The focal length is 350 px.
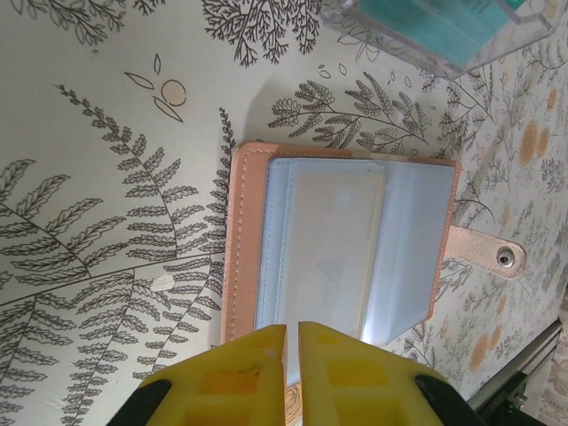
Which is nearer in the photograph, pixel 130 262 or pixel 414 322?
pixel 130 262

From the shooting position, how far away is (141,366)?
111 millimetres

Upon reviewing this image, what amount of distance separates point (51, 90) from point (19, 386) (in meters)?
0.08

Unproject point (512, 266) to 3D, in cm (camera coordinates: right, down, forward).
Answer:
(12.8, 3.0, 19.5)

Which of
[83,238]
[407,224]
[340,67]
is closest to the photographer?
[83,238]

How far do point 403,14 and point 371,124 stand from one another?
4.5 centimetres

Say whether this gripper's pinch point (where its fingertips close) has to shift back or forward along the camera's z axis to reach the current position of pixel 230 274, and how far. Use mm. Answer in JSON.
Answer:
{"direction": "forward", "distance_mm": 25}

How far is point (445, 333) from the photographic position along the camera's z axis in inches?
10.66

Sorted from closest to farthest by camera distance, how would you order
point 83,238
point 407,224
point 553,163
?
point 83,238, point 407,224, point 553,163

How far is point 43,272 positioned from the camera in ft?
0.29

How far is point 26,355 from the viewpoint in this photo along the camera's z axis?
0.294 feet

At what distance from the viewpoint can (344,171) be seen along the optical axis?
0.14 m

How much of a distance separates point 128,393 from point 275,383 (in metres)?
0.07

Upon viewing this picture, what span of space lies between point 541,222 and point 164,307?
16.64 inches

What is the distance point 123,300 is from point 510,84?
0.932 ft

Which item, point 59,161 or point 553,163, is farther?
point 553,163

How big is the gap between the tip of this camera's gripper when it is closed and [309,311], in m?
0.05

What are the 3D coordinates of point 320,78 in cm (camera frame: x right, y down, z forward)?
(1.3, -5.2, 13.3)

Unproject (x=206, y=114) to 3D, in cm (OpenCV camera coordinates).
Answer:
(-2.5, -3.1, 10.7)

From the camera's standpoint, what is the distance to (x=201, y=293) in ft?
0.39

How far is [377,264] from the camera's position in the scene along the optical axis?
16.5 cm

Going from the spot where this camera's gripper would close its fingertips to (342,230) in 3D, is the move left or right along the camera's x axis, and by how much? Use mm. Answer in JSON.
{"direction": "right", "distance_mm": 21}

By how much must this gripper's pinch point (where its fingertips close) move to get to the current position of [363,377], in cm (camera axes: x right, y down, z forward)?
(1.4, 0.0, -2.2)

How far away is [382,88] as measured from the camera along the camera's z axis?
0.16 metres

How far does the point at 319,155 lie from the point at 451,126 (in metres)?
0.12

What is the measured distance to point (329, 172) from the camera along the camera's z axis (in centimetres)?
13.1

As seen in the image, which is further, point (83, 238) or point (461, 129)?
point (461, 129)
